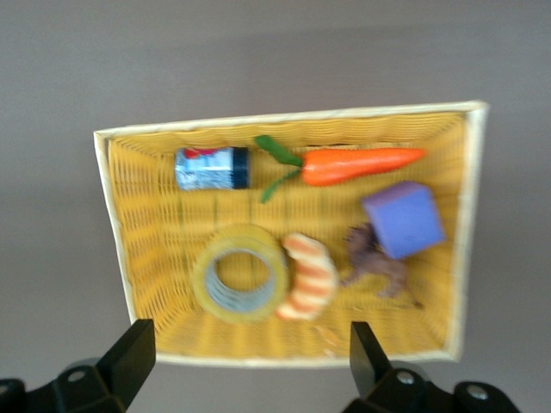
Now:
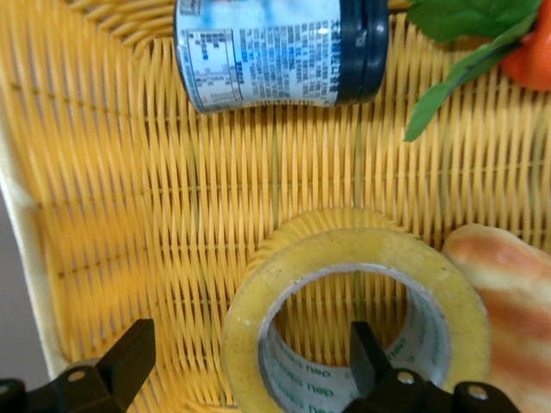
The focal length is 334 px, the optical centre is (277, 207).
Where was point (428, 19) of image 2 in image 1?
[272, 156]
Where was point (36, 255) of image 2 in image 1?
[122, 244]
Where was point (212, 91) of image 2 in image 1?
[188, 187]
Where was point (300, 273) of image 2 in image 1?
[219, 251]
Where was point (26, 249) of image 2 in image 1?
[118, 241]
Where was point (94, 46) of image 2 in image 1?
[140, 160]
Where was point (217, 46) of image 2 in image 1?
[189, 175]
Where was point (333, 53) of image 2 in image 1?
[229, 179]
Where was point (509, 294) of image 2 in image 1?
[300, 260]
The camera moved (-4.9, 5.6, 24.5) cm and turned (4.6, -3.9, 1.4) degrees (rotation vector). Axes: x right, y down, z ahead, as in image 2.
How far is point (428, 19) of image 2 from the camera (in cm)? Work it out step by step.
Same point in image 1: (272, 156)
Lens distortion: small
With the camera's turn undone = (272, 156) rotated by (-4.6, 3.9, -1.4) degrees = (294, 183)
Parallax in y = 183 - 19 = 164 px
Pixels from centre = 183 - 207 = -24 px
Depth = (focal length * move down - pixels from centre * move ahead) / parallax = (334 * 5.6 - (-24) * 24.5) / 164 = (1870.4 - (-588)) / 164 = 2458.4 / 164 = 15.0 cm
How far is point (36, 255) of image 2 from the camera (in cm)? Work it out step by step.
Same point in image 1: (122, 244)
Lens distortion: small
With the camera's turn undone = (122, 244) rotated by (-4.6, 3.9, -1.4) degrees = (148, 273)
Parallax in x = 148 - 36 = 112 px
Pixels from centre = 148 - 277 = -129 px
Depth = (focal length * move right - pixels from centre * move ahead) / parallax = (334 * (-4.9) - (-129) * 24.5) / 112 = (-1636.6 - (-3160.5)) / 112 = 1523.9 / 112 = 13.6 cm
